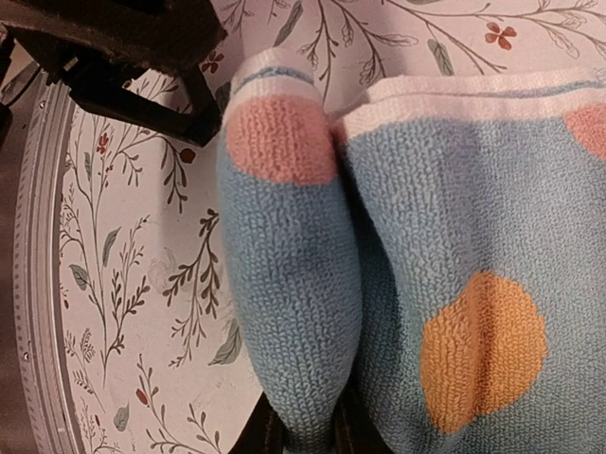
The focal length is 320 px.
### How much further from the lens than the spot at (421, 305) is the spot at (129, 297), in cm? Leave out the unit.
8.2

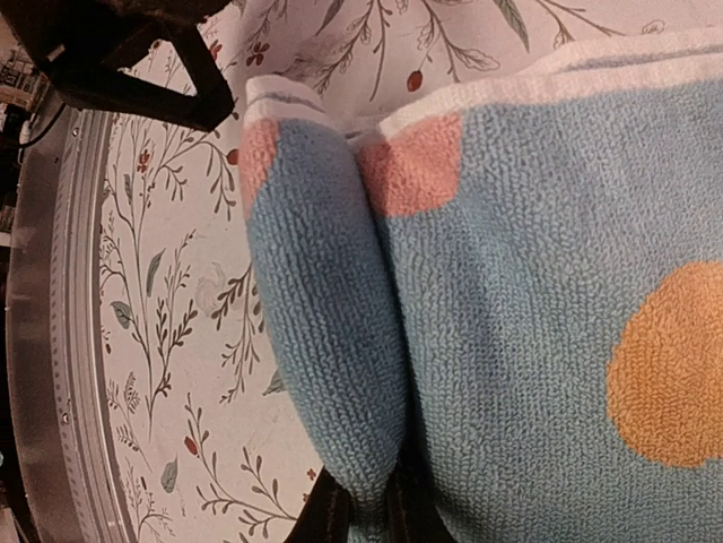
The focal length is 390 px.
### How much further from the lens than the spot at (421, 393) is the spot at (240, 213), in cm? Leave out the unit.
6.8

